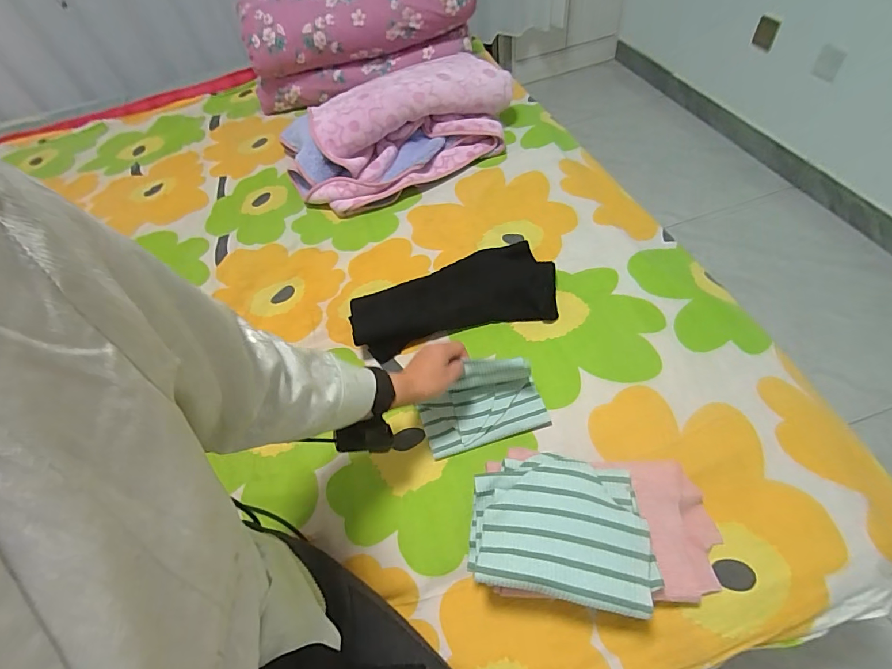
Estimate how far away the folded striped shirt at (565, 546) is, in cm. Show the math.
Edge pixels: (468, 555), (655, 556)
Actual size ≈ 21.0 cm
Size in pixels = √((655 − 468)² + (556 − 555)²) = 187 px
Focal length ≈ 430 px
Depth = focal length × actual size / size in pixels = 430 × 21.0 / 187 = 48.3 cm
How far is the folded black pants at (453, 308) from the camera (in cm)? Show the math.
Edge pixels: (350, 327), (556, 276)
Actual size ≈ 37.2 cm
Size in pixels = √((556 − 350)² + (327 − 276)²) = 212 px
Depth = focal length × actual size / size in pixels = 430 × 37.2 / 212 = 75.5 cm
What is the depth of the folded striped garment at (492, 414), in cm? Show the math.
Edge pixels: (420, 419), (535, 385)
Actual size ≈ 17.2 cm
Size in pixels = √((535 − 420)² + (419 − 385)²) = 120 px
Depth = focal length × actual size / size in pixels = 430 × 17.2 / 120 = 61.6 cm
